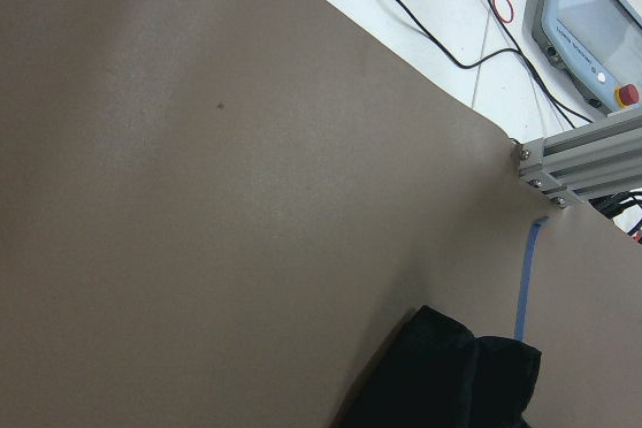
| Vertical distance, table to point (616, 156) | 78 millimetres |
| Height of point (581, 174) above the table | 48 millimetres |
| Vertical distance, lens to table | 267 millimetres |
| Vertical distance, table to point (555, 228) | 0 millimetres |
